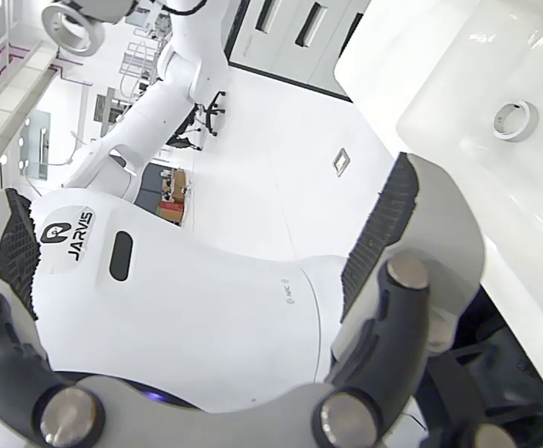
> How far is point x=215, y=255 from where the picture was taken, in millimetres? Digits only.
516
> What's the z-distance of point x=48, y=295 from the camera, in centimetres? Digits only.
36
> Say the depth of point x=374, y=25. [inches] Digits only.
30
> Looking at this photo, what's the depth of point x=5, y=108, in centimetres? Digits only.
464
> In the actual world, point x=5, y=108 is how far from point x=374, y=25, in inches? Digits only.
226
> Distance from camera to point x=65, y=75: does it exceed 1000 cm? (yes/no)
no
